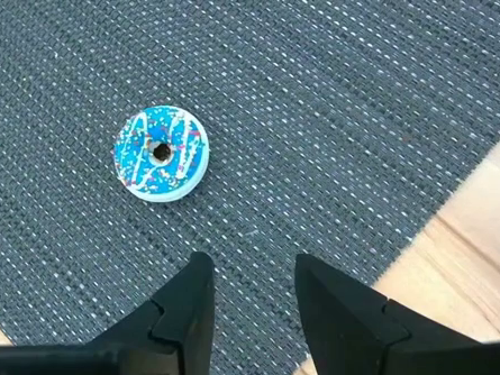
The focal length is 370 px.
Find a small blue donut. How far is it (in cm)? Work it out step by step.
Position in the image: (163, 142)
Edges: (161, 106), (161, 201)
Span in pixels = 201 − 106 = 95 px
Physical span ≈ 4.7 cm
Distance = focal length × physical span / span in pixels = 370 × 4.7 / 95 = 18.3 cm
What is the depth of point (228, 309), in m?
0.178
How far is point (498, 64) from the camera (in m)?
0.170
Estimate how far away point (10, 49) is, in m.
0.224
